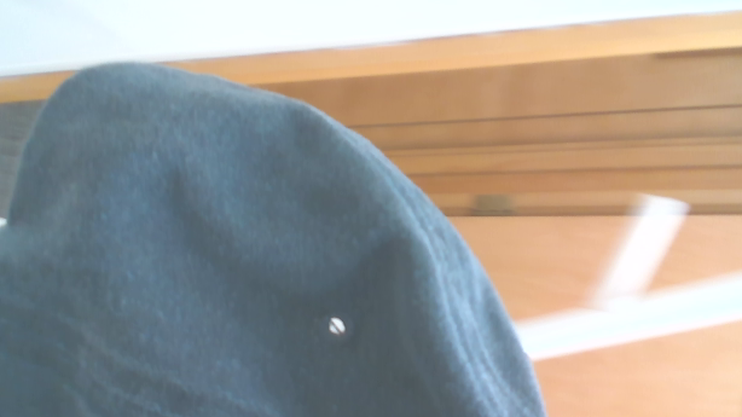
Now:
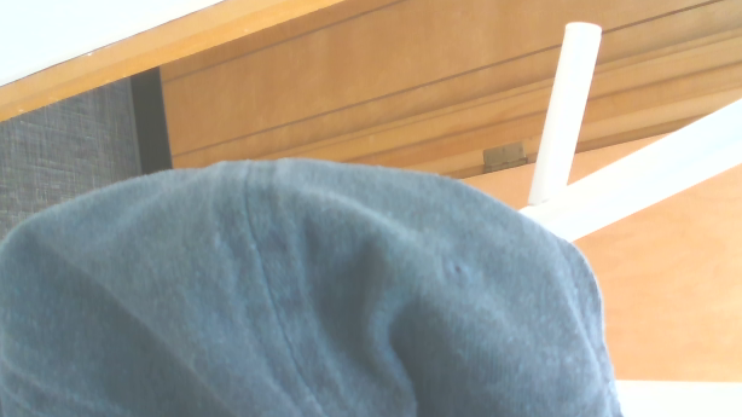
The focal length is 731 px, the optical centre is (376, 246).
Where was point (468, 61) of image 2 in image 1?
[476, 110]
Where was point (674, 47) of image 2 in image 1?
[662, 142]
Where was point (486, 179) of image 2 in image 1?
[473, 222]
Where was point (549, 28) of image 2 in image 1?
[554, 98]
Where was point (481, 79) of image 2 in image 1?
[485, 129]
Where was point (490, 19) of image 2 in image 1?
[503, 78]
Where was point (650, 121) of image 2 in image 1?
[628, 202]
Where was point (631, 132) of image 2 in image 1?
[609, 208]
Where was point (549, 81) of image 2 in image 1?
[545, 146]
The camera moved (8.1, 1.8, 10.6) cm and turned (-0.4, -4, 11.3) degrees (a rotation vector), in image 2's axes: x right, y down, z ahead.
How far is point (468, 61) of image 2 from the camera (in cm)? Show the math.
In image 1: (476, 110)
Lens distortion: small
Corrected for the turn = (476, 110) rotated by (0.4, 4, -11.3) degrees = (499, 81)
Parallax in x = 499 − 468 = 31 px
Pixels from centre = 499 − 376 = 123 px
Depth = (focal length × move right − pixels from centre × move ahead) ÷ parallax = (731 × 8.1 − 123 × 10.6) ÷ 31 = (5921.1 − 1303.8) ÷ 31 = 4617.3 ÷ 31 = 148.9 cm
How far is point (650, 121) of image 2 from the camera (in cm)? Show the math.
In image 1: (628, 202)
Lens distortion: small
Corrected for the turn = (628, 202) rotated by (0.4, 4, -11.3) degrees = (672, 141)
Parallax in x = 672 − 650 = 22 px
Pixels from centre = 672 − 376 = 296 px
Depth = (focal length × move right − pixels from centre × move ahead) ÷ parallax = (731 × 8.1 − 296 × 10.6) ÷ 22 = (5921.1 − 3137.6) ÷ 22 = 2783.5 ÷ 22 = 126.5 cm
